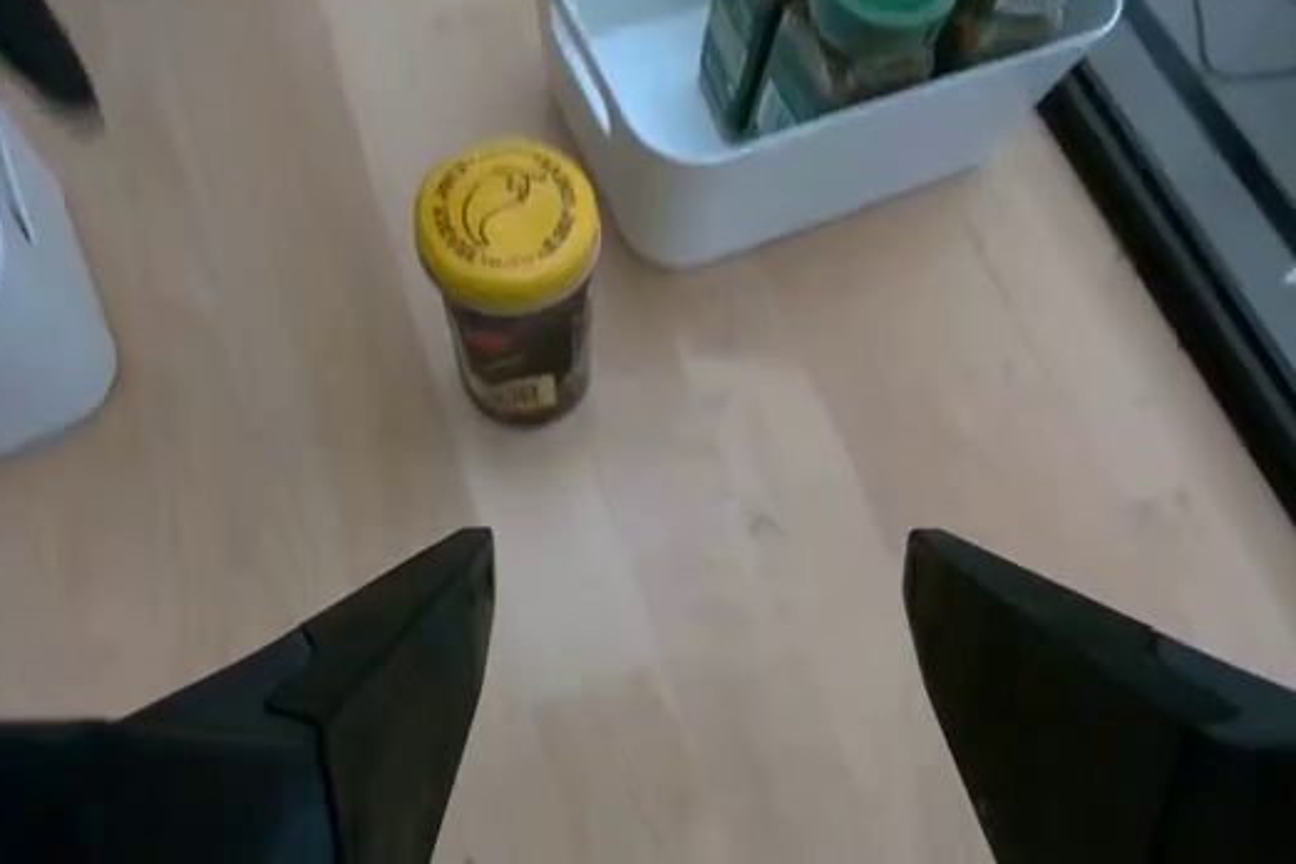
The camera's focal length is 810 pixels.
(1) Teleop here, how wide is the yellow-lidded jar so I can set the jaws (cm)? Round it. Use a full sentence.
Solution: Width-wise, the yellow-lidded jar comes in at 4 cm.
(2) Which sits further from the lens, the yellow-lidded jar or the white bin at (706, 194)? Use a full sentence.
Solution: Between the white bin at (706, 194) and the yellow-lidded jar, the more distant from the lens is the white bin.
